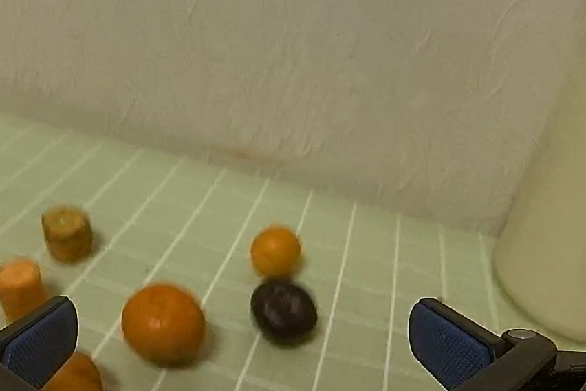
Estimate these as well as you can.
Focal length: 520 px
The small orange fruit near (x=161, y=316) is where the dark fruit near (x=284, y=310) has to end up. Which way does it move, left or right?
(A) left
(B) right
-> A
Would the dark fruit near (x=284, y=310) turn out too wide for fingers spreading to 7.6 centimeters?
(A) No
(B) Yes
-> A
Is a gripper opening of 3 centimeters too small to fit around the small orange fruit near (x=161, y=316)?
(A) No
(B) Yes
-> B
